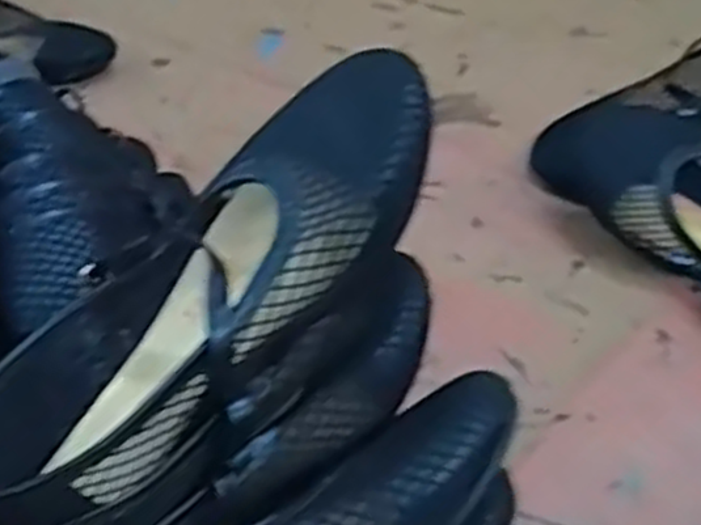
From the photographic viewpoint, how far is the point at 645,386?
56.6 centimetres

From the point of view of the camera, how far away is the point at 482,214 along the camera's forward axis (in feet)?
2.352

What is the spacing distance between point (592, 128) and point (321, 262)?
440mm

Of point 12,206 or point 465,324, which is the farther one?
point 465,324

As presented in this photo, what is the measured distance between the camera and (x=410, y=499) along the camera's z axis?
13.27 inches

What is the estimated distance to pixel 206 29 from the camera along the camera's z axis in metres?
0.919

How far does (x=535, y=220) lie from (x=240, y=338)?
41.8cm

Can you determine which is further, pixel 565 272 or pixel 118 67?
pixel 118 67

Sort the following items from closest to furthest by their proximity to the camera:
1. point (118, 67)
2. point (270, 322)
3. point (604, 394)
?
point (270, 322) → point (604, 394) → point (118, 67)

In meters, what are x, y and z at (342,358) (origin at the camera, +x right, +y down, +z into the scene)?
(-0.004, 0.039, 0.382)

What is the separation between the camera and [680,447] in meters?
0.535

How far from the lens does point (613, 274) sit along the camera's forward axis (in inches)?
25.60

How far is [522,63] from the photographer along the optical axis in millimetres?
864

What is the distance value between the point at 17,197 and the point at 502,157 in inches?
16.72

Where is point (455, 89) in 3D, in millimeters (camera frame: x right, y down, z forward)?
(85, -146, 836)

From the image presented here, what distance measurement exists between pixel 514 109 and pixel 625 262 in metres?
0.205

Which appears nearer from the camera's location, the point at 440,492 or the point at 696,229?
the point at 440,492

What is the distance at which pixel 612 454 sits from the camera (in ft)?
1.733

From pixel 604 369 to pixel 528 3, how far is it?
47.0cm

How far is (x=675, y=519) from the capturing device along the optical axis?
1.642 ft

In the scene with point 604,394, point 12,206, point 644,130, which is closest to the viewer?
point 12,206

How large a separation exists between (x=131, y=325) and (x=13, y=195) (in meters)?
0.111

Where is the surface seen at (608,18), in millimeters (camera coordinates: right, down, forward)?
(225, -217, 904)
